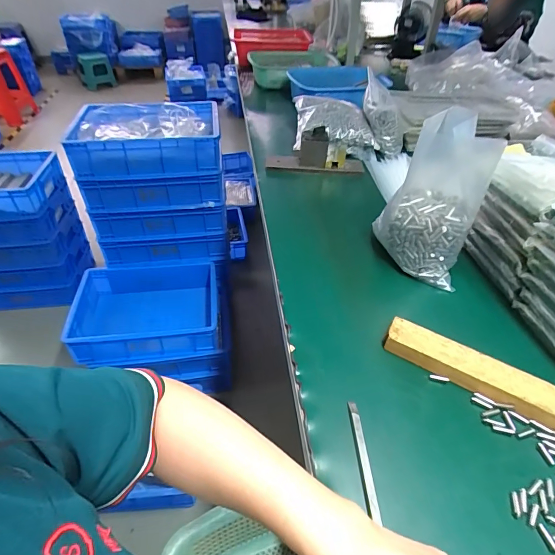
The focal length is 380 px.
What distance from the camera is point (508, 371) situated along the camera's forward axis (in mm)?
424

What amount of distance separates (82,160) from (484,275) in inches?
38.77

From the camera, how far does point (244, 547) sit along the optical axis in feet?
1.394

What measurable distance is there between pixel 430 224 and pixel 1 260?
4.714ft

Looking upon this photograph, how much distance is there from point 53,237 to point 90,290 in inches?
12.37

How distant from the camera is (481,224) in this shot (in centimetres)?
56.8

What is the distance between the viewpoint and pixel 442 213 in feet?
1.764

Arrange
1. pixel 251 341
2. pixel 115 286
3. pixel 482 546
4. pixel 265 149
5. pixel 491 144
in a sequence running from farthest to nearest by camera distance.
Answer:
pixel 251 341
pixel 115 286
pixel 265 149
pixel 491 144
pixel 482 546

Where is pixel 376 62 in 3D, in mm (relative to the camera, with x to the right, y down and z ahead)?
(392, -846, 1515)

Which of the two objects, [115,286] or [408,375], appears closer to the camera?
[408,375]

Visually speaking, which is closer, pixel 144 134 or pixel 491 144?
pixel 491 144

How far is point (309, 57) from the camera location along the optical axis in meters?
1.280

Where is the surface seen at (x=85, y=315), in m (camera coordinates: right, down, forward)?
(-0.564, 0.112, 1.129)

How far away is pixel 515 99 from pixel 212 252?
0.960m

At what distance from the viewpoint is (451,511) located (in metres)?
0.343

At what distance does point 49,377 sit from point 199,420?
0.386 ft

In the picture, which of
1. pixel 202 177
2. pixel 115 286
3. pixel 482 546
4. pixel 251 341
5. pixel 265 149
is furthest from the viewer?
pixel 251 341

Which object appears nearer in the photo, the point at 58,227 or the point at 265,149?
the point at 265,149

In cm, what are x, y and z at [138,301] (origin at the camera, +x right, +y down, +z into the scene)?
(-47.4, 8.1, 130.6)

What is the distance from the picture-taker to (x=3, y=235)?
128.9 cm

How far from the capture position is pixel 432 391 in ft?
1.415

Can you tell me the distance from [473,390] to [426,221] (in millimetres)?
223

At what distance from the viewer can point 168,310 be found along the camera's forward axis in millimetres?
1334
